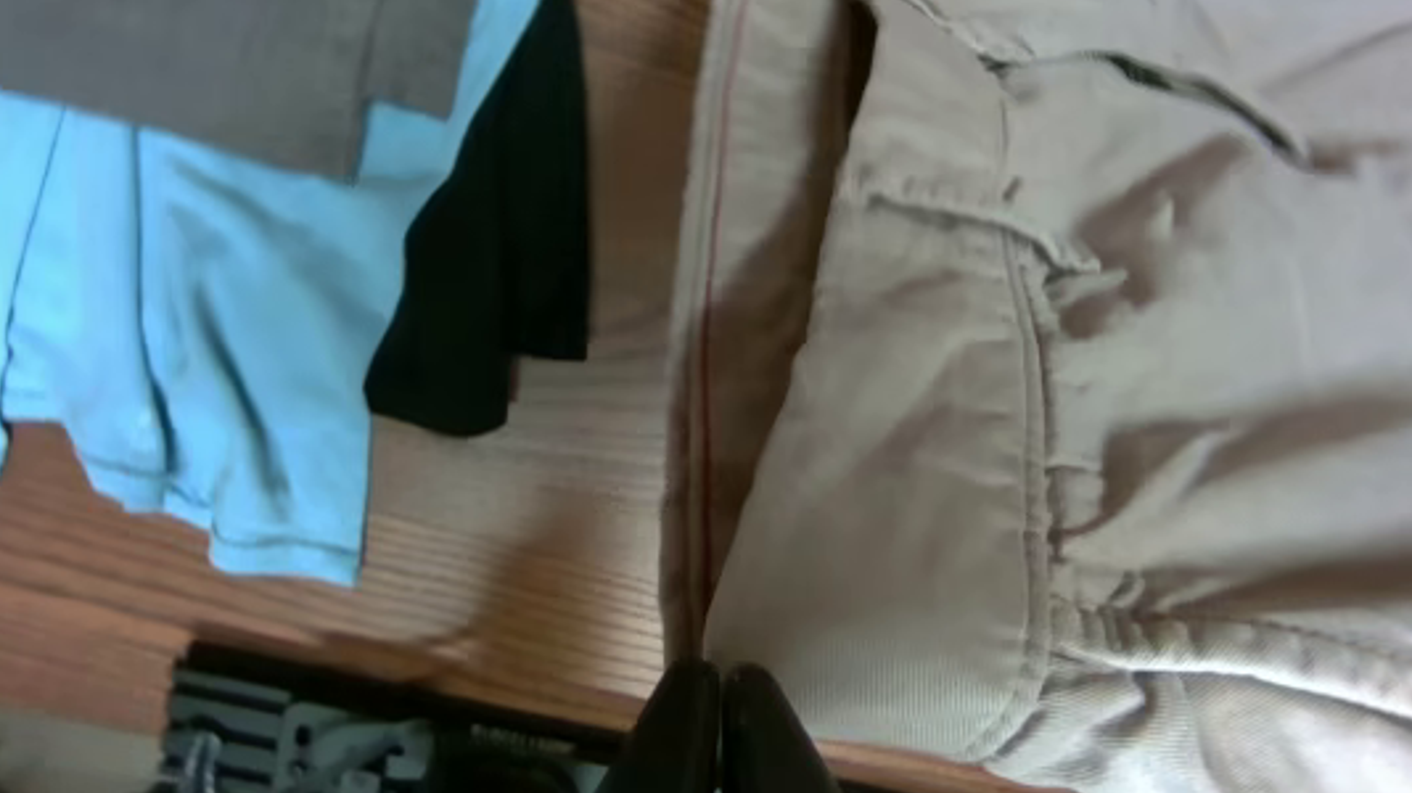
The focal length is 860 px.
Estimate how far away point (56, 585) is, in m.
0.36
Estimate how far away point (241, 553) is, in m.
0.35
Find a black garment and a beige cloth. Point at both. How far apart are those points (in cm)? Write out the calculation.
Black garment: pixel (495, 300), depth ≈ 30.7 cm
Beige cloth: pixel (1148, 545), depth ≈ 28.1 cm
Gap across the image ≈ 23.7 cm
Depth gap = 30.7 - 28.1 = 2.6 cm
Distance = sqrt(gap across the image^2 + depth gap^2) = sqrt(23.7^2 + 2.6^2) = 23.8 cm
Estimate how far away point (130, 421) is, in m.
0.32
